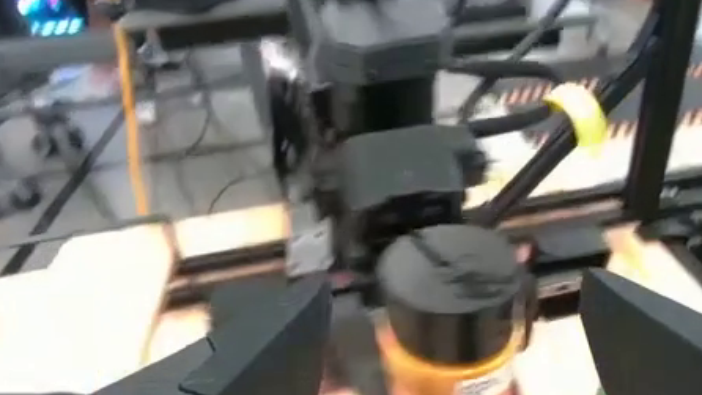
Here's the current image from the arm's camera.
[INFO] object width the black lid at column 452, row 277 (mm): 44
